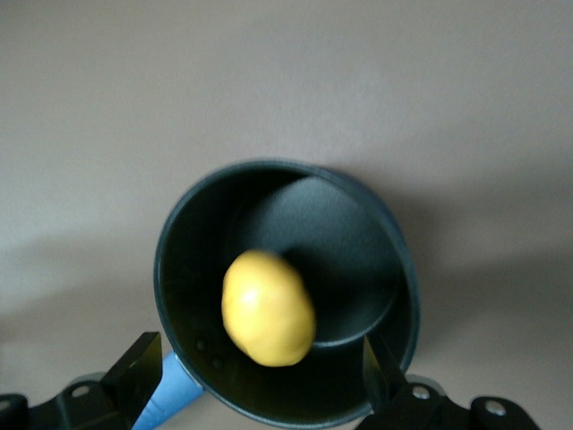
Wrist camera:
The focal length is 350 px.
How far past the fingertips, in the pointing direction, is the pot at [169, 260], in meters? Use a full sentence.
The approach depth from the fingertips to the pot at [169, 260] is about 0.094 m.
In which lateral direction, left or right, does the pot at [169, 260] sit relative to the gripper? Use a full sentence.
With respect to the fingers, the pot at [169, 260] is located on the left.
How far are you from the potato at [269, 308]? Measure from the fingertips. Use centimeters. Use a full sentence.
From the fingertips, the distance to the potato at [269, 308] comes to 7.2 cm.
